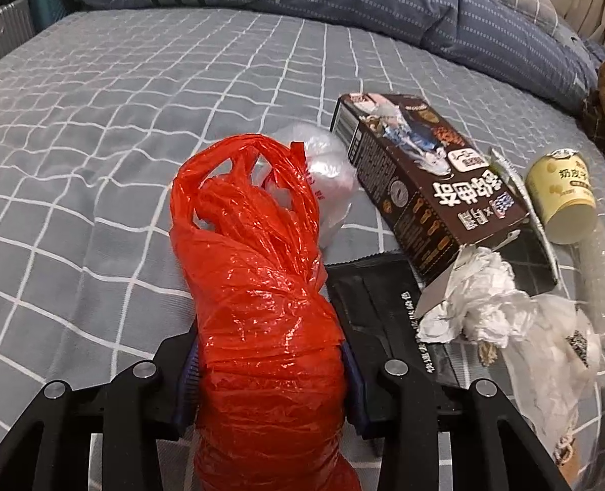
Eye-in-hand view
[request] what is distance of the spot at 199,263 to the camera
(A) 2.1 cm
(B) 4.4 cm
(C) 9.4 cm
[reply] C
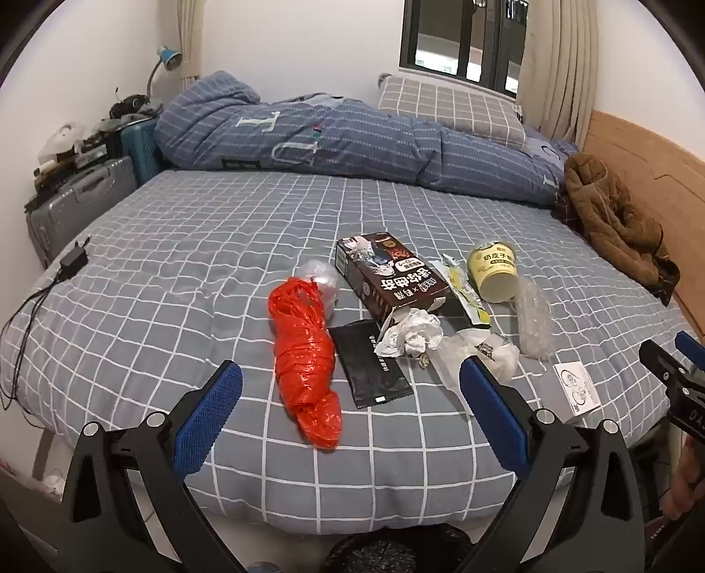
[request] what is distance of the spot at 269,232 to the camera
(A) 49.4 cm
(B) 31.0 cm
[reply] A
